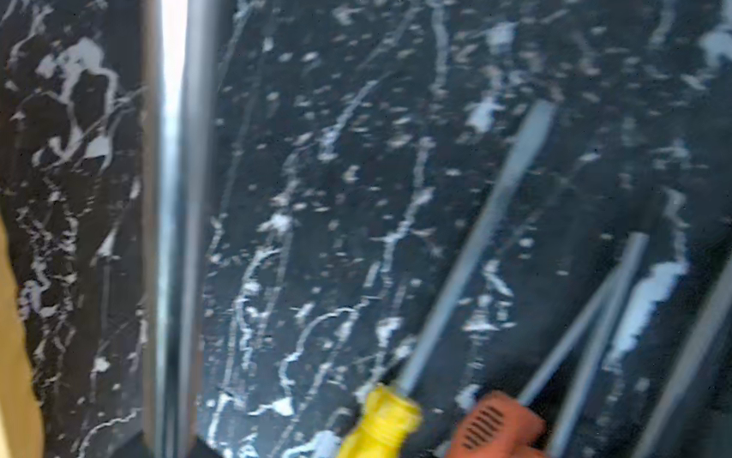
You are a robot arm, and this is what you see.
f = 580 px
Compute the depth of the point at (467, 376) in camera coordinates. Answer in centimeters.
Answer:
That's 20.3 cm.
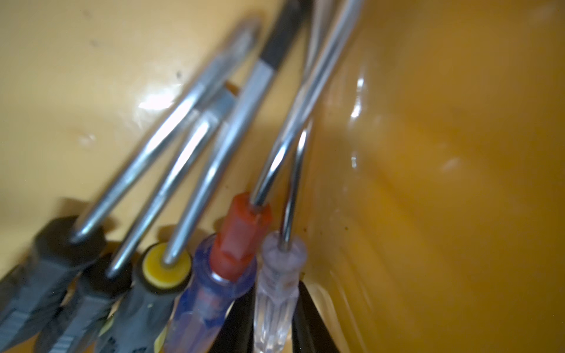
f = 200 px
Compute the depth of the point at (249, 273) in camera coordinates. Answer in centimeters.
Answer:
That's 8.4 cm.
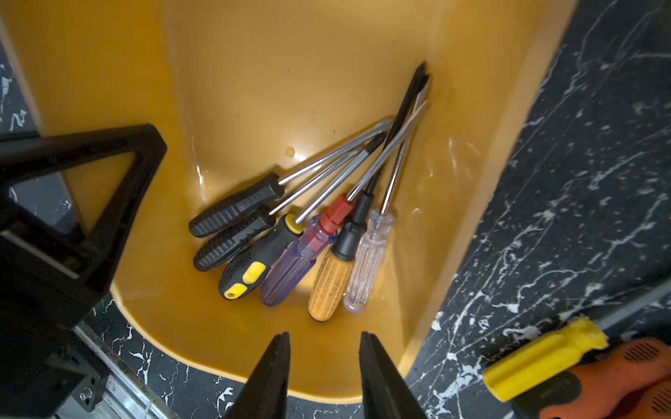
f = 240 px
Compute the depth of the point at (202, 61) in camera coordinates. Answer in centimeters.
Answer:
That's 13.6 cm.
